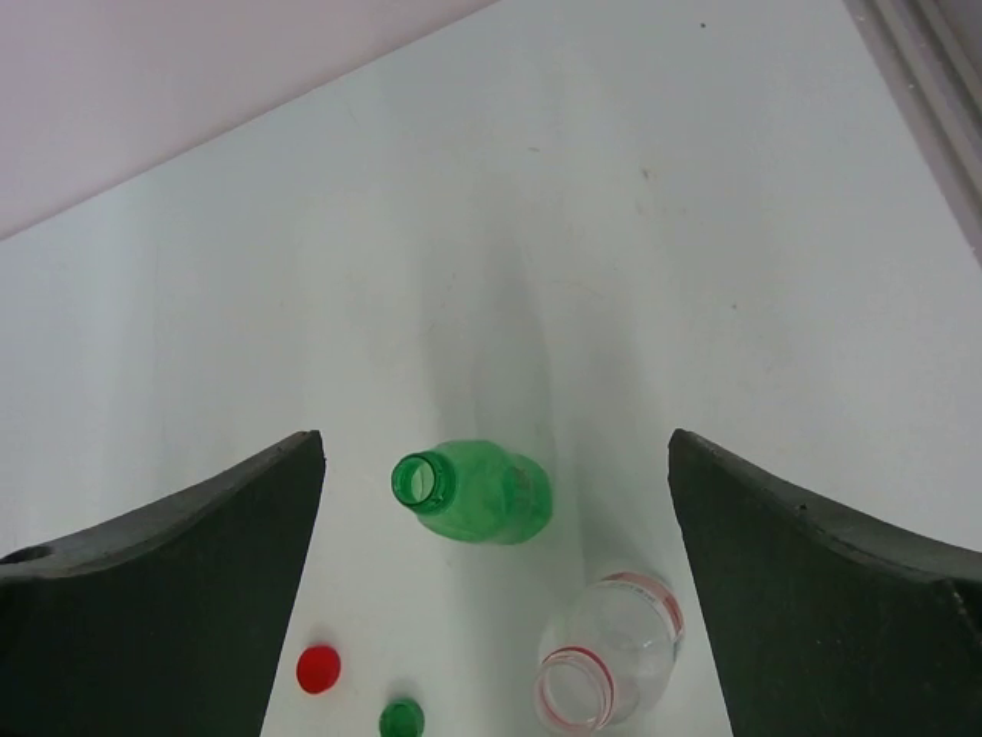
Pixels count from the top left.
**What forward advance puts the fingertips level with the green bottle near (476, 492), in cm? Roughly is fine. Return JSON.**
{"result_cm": 7}

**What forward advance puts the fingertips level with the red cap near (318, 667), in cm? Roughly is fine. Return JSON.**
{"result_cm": 3}

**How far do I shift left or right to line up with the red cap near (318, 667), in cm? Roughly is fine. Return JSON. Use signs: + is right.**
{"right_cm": -13}

